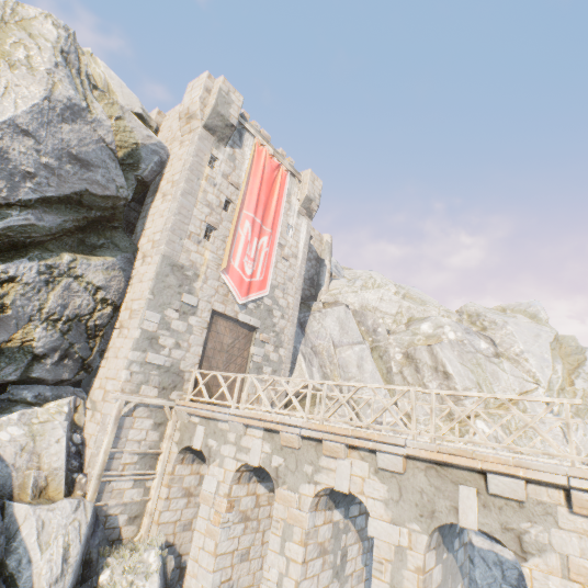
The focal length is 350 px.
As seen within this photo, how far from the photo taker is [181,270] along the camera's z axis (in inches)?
572

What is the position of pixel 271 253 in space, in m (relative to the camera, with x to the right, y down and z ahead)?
(-1.19, -2.21, 18.99)

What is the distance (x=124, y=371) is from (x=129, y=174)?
26.8 feet

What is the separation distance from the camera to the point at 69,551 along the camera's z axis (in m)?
9.66

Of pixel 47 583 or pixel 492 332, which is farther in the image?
pixel 492 332

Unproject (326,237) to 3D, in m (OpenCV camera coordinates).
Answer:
(2.74, -4.78, 29.16)

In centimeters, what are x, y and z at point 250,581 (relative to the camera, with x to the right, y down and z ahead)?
(-137, 922, 1164)

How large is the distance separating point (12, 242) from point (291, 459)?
10.5 m

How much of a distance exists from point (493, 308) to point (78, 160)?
32.8 m

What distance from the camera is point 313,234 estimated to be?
27961 mm

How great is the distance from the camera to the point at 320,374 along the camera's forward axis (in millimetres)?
21541

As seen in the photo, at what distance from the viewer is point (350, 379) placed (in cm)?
2265

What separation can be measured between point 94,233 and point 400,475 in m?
13.7

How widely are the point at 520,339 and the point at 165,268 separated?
2560cm

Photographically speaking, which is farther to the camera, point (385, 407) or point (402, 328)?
point (402, 328)

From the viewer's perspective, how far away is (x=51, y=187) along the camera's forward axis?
11.3m

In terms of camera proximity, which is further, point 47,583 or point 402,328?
point 402,328

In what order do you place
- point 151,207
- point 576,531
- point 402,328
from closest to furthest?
point 576,531 → point 151,207 → point 402,328

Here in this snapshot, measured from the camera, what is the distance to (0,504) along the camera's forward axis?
371 inches

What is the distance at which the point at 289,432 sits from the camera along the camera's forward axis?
406 inches

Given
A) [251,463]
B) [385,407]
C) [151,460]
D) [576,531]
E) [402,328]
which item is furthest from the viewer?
[402,328]

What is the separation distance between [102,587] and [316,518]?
20.9 feet

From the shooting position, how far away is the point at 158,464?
1315 centimetres
